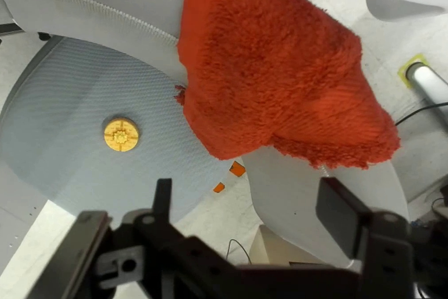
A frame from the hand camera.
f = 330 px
Edge to edge, how wide is the yellow disc? Answer in meters. Return JSON.
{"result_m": 0.072}
